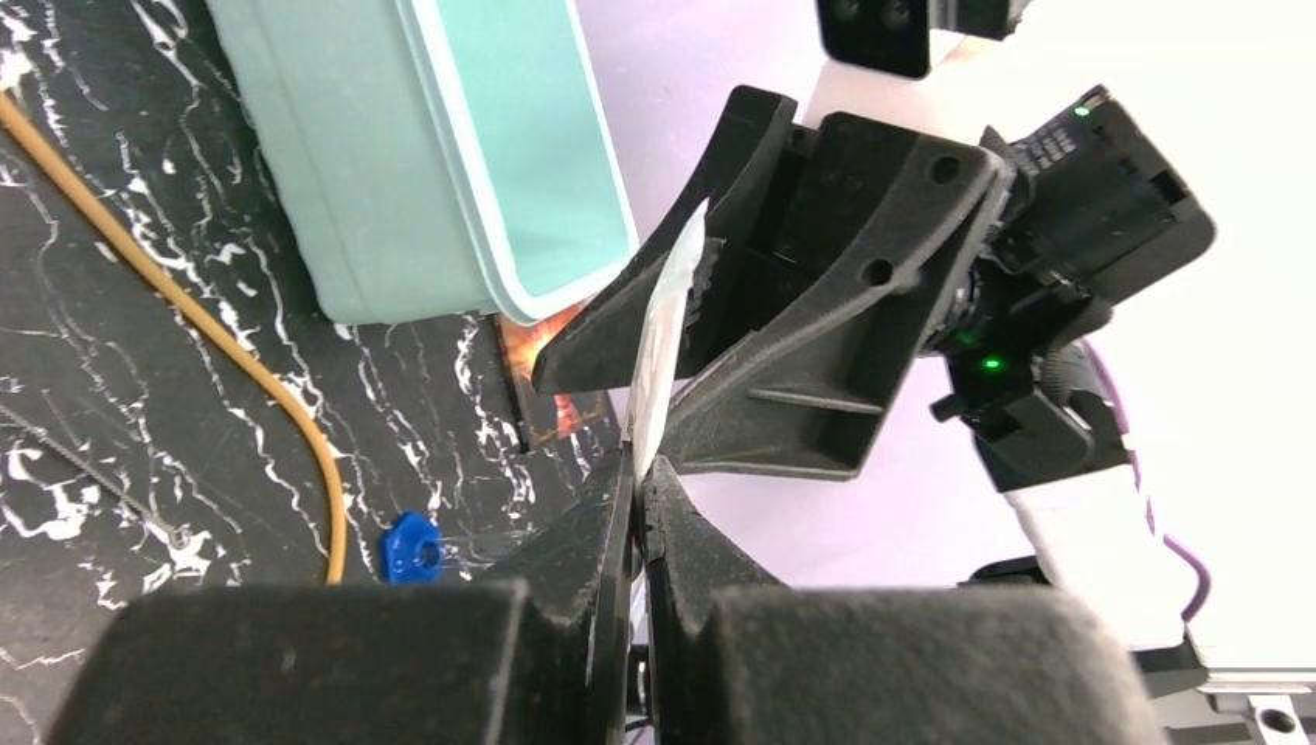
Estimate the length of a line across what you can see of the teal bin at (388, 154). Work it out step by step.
True span ≈ 23.4 cm
Edge pixels: (267, 162), (615, 162)
Span in pixels = 615 − 267 = 348 px
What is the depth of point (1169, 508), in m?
0.664
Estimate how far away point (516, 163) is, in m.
0.525
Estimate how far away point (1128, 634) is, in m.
0.391
